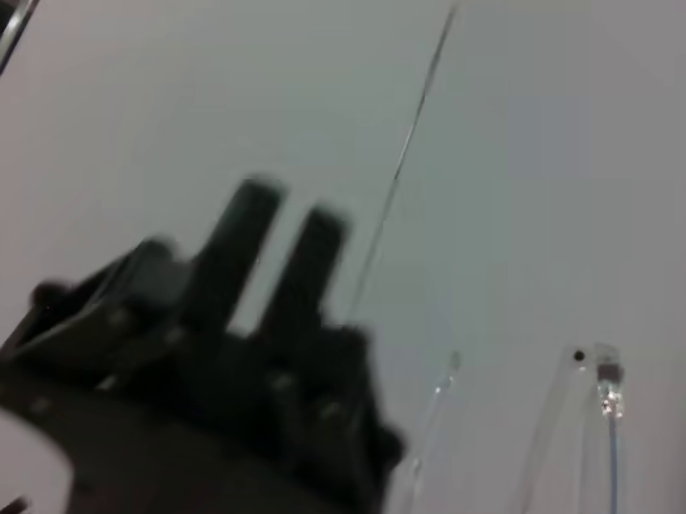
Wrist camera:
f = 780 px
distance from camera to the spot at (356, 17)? 75.5 centimetres
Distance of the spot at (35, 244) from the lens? 68.2 centimetres
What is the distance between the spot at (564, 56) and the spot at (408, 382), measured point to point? 35.2 centimetres
